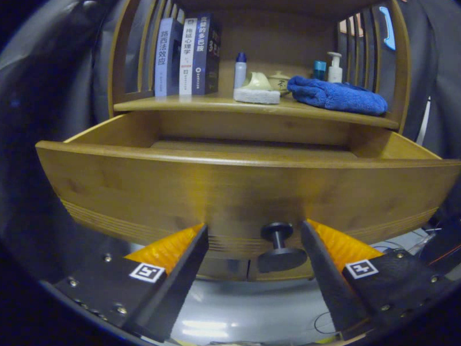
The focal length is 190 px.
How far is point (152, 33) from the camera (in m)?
0.314
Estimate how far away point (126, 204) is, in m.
0.139
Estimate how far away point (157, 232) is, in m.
0.154
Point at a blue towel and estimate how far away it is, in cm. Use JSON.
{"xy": [336, 97], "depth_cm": 29.3}
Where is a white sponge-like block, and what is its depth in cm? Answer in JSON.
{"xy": [244, 95], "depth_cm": 29.4}
